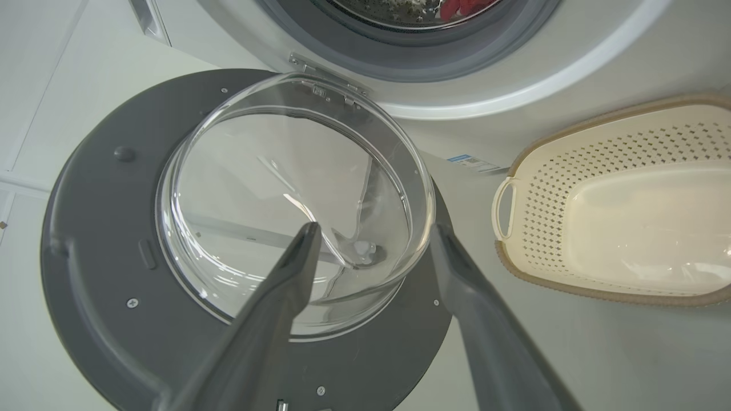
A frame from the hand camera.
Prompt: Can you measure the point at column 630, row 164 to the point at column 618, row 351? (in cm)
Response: ~25.7 cm

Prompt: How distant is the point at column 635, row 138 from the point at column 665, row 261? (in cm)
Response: ~16.7 cm

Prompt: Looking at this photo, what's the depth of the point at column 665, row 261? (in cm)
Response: ~34.9 cm

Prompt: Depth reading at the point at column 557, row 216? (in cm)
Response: ~40.3 cm

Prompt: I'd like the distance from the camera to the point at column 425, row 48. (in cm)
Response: ~35.3 cm

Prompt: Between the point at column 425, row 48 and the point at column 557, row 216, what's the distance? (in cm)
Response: ~29.9 cm

